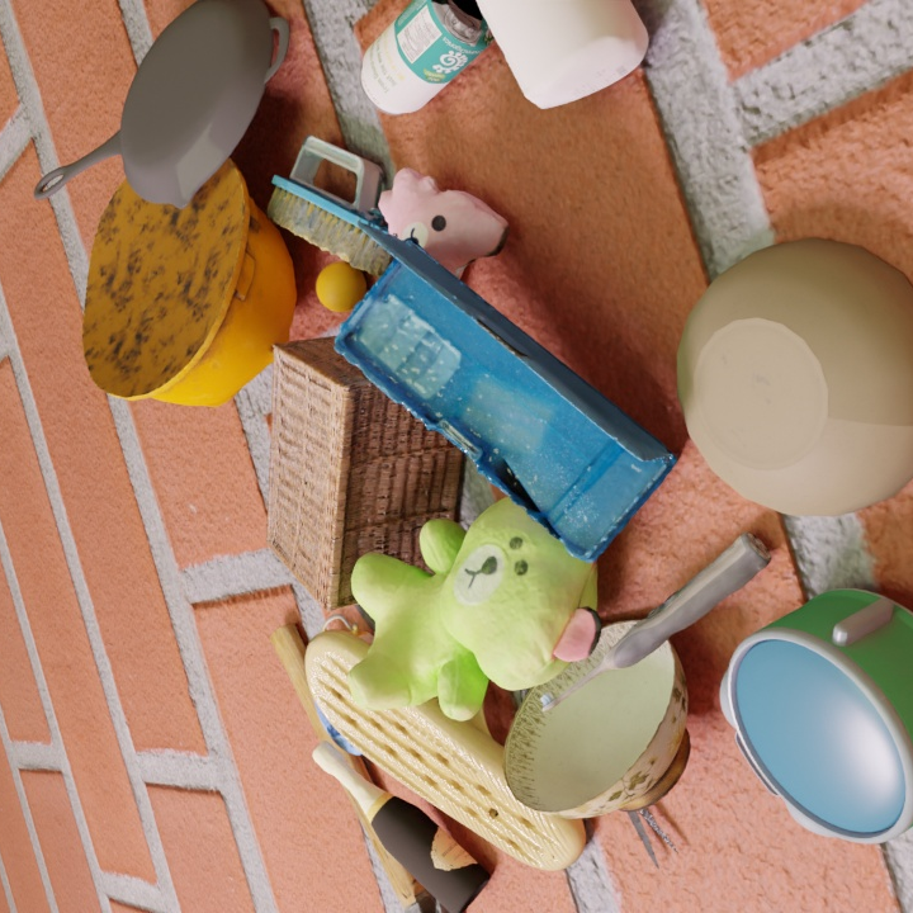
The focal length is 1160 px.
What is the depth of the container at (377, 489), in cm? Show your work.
Edge pixels: (332, 337), (332, 609)
Physical span across the view ≈ 21.0 cm
Apparent span = 609 - 337 = 272 px
Distance = focal length * physical span / apparent span = 1160 * 21.0 / 272 = 89.6 cm
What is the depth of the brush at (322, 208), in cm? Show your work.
Edge pixels: (271, 193), (390, 258)
Physical span across the view ≈ 10.4 cm
Apparent span = sqrt((390 - 271)^2 + (258 - 193)^2) = 136 px
Distance = focal length * physical span / apparent span = 1160 * 10.4 / 136 = 88.7 cm
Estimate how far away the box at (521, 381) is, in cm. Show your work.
Edge pixels: (367, 228), (665, 477)
Physical span across the view ≈ 24.0 cm
Apparent span = sqrt((665 - 367)^2 + (477 - 228)^2) = 388 px
Distance = focal length * physical span / apparent span = 1160 * 24.0 / 388 = 71.8 cm
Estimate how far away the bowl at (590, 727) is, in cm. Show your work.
Edge pixels: (605, 627), (605, 815)
Physical span across the view ≈ 12.2 cm
Apparent span = 815 - 627 = 188 px
Distance = focal length * physical span / apparent span = 1160 * 12.2 / 188 = 75.3 cm
